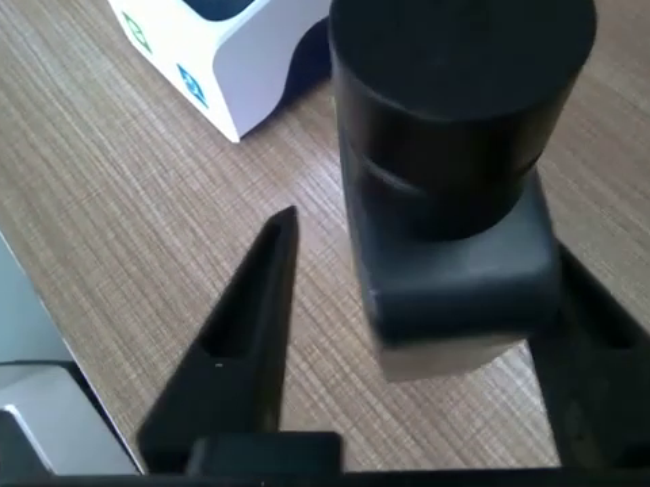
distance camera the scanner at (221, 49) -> Around 16.4 cm.
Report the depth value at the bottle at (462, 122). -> Around 4.7 cm.
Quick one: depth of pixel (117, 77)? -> Around 23.7 cm.
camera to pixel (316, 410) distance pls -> Around 16.8 cm.
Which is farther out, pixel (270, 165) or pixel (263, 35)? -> Pixel (270, 165).
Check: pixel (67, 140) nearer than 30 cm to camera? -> Yes.
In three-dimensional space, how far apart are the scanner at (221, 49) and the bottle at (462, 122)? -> Around 14.1 cm.
